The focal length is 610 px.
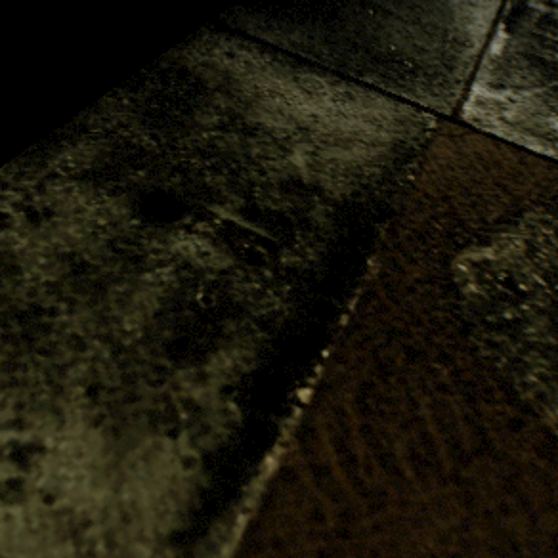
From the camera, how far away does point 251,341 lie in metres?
2.54

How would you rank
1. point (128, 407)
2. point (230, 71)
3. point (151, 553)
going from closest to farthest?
point (151, 553), point (128, 407), point (230, 71)

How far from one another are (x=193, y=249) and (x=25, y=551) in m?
1.57

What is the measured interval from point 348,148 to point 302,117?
0.37 m

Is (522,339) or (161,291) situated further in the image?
(522,339)

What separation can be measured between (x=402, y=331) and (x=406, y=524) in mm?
941

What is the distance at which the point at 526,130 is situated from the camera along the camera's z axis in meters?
4.79

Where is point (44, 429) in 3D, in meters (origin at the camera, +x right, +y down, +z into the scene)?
(-0.80, 0.51, 1.93)

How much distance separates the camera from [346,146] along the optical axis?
3.94 metres

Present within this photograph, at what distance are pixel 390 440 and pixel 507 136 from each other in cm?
291

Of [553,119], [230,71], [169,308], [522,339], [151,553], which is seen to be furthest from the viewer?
[553,119]

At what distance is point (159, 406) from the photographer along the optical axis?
2.16m

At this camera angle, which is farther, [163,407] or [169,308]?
[169,308]

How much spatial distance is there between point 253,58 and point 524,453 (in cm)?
311

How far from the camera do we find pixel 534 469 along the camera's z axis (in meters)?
2.54

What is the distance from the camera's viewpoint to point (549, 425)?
274 cm

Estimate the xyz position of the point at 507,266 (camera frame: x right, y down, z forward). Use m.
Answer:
(1.12, -0.04, 3.50)

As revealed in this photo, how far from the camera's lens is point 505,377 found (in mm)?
2871

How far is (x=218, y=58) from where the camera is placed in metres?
4.32

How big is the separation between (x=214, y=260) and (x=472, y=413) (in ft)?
4.10

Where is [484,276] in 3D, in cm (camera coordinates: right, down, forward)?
(98, 1, 338)

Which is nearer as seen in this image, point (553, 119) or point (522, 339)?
point (522, 339)

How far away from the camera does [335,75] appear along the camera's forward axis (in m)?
4.61
